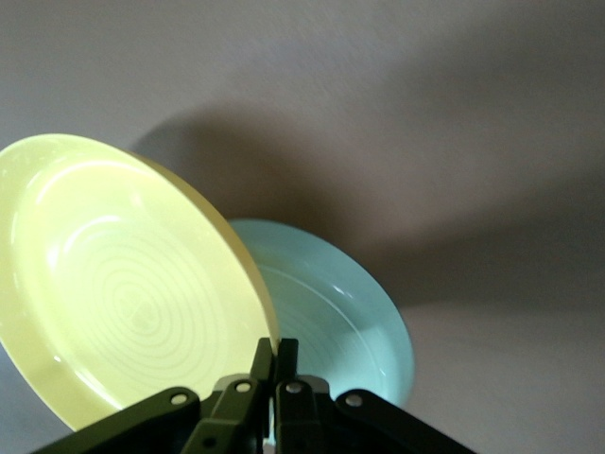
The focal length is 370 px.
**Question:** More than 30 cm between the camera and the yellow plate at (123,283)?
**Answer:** No

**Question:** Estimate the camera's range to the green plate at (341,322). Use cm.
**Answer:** 20.5 cm

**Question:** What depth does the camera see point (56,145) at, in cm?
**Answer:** 15.8 cm

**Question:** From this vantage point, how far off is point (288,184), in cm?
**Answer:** 19.5 cm

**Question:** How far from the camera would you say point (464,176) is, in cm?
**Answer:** 16.2 cm

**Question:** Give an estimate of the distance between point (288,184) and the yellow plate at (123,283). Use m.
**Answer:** 0.100 m

